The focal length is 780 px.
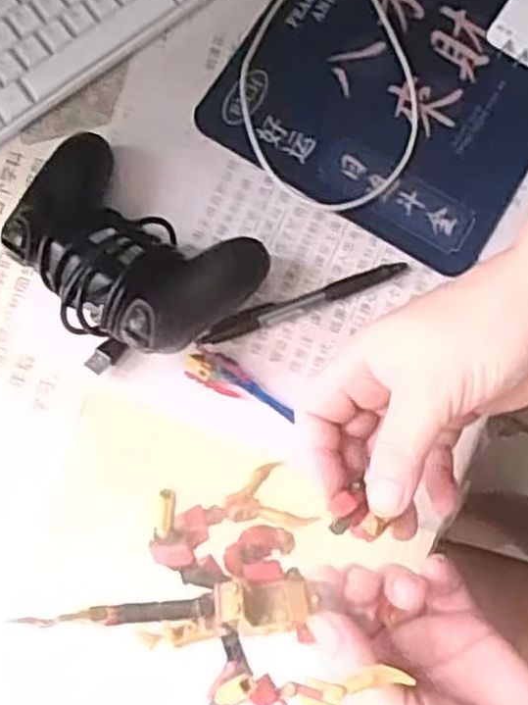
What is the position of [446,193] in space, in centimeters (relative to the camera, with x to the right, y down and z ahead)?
(12.0, -10.5, 52.1)

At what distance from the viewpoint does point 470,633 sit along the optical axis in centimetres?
35.4

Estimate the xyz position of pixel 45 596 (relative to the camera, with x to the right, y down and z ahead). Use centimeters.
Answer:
(-14.1, 15.8, 49.7)

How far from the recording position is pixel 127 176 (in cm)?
51.0

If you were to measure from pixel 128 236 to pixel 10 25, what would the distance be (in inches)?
6.62

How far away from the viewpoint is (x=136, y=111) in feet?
1.710

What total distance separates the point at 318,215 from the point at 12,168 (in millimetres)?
204

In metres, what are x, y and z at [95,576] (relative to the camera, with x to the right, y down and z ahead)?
(-0.108, 0.144, 0.496)

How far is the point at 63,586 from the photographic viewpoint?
1.630 feet

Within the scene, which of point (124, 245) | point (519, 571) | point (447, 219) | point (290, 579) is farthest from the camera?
point (519, 571)

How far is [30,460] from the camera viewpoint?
49.4cm

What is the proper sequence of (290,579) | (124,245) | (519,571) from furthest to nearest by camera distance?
1. (519,571)
2. (124,245)
3. (290,579)

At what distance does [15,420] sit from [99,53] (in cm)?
24.5

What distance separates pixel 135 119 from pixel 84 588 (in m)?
0.310

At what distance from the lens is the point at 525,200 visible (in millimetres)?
523

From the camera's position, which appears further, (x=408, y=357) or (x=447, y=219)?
(x=447, y=219)

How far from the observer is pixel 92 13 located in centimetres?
50.6

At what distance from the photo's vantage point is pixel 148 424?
483mm

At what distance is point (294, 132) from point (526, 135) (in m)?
0.156

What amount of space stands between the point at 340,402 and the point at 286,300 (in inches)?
6.02

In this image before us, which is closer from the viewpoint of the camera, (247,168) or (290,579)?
(290,579)

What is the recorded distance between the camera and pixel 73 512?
49.4 centimetres

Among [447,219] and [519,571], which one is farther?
[519,571]
